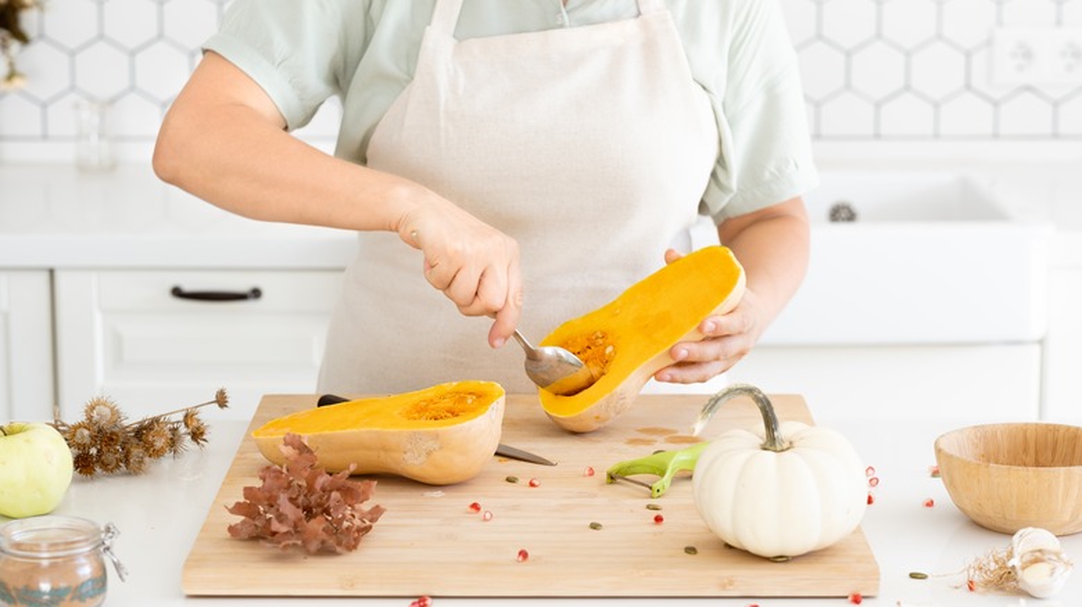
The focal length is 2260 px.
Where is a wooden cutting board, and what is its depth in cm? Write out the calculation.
Position in the image: (531, 523)
Edge pixels: (199, 534), (859, 534)
Span in pixels = 859 − 199 = 660 px
Actual span ≈ 48.2 cm
Depth = focal length × actual span ÷ span in pixels = 2260 × 48.2 ÷ 660 = 165.0 cm
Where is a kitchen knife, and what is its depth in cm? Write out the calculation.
Position in the image: (500, 446)
Edge pixels: (319, 397), (552, 463)
Span in pixels = √((552 − 319)² + (463 − 397)²) = 242 px
Actual span ≈ 19.8 cm
Depth = focal length × actual span ÷ span in pixels = 2260 × 19.8 ÷ 242 = 184.9 cm
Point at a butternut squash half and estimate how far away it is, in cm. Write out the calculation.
Position in the image: (400, 431)
Edge pixels: (255, 442), (502, 423)
Span in pixels = √((502 − 255)² + (442 − 423)²) = 248 px
Actual span ≈ 19.5 cm
Depth = focal length × actual span ÷ span in pixels = 2260 × 19.5 ÷ 248 = 177.7 cm
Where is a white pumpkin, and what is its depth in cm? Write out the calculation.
Position in the image: (778, 484)
Edge pixels: (698, 460), (866, 509)
Span in pixels = √((866 − 698)² + (509 − 460)²) = 175 px
Actual span ≈ 12.4 cm
Depth = focal length × actual span ÷ span in pixels = 2260 × 12.4 ÷ 175 = 160.1 cm
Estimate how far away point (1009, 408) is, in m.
2.76
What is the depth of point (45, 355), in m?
2.79
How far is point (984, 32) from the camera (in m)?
3.26
